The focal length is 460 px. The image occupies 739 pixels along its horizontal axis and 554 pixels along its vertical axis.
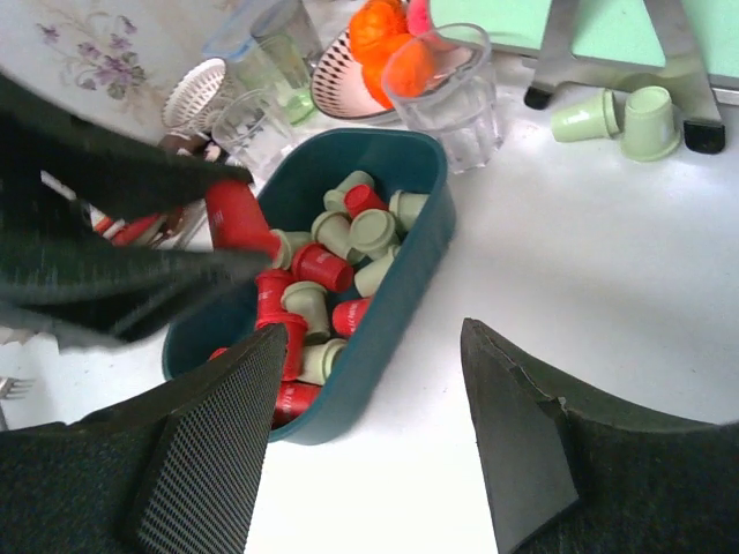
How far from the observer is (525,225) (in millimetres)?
331

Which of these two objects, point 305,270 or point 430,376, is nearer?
point 430,376

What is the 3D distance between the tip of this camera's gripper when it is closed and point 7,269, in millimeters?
118

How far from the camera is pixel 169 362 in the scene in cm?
32.7

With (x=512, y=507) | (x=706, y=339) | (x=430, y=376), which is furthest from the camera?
(x=430, y=376)

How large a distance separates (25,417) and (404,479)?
0.444 metres

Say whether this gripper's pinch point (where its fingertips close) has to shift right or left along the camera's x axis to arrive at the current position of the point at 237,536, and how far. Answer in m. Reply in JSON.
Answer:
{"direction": "left", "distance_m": 0.025}

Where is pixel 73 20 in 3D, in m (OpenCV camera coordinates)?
(-0.376, -0.326, 0.564)

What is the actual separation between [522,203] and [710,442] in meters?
0.318

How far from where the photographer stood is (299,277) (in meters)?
0.370

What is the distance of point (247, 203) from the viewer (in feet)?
0.755

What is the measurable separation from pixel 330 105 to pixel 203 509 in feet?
1.503

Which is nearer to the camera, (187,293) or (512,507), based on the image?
(512,507)

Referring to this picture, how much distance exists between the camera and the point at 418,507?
0.868ft

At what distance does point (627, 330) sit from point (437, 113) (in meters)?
0.193

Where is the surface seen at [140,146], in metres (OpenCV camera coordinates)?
(-0.107, -0.061, 0.206)

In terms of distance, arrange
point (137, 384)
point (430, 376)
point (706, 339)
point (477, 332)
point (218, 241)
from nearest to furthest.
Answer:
point (477, 332)
point (218, 241)
point (706, 339)
point (430, 376)
point (137, 384)

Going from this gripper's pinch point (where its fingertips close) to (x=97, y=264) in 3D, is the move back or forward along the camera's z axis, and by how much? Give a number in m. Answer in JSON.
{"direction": "forward", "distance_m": 0.021}

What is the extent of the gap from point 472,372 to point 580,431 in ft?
0.221

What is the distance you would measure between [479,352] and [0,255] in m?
0.159

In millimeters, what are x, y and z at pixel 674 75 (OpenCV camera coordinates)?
(188, -127, 279)

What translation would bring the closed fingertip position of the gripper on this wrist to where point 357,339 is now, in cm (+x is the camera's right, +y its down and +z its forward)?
(-0.3, 1.7, 11.9)

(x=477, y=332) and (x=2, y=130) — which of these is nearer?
(x=477, y=332)

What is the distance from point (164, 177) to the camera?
217 mm

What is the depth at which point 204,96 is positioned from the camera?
601 mm

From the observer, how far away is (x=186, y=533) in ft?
0.253

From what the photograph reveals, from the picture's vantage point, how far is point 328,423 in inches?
11.01
